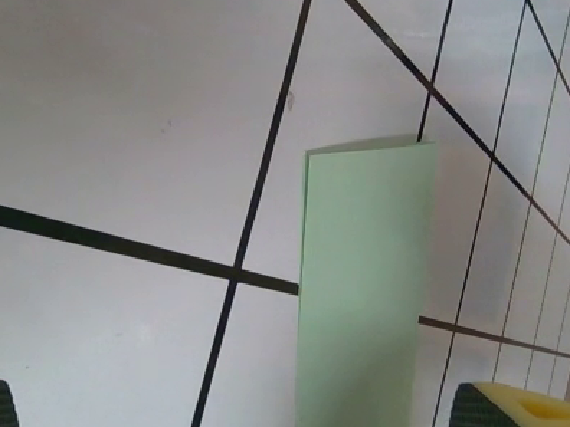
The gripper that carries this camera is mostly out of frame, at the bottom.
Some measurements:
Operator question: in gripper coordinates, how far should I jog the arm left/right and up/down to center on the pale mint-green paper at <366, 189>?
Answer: right 2.1 in, down 0.8 in
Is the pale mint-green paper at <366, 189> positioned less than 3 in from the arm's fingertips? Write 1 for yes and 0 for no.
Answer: 0
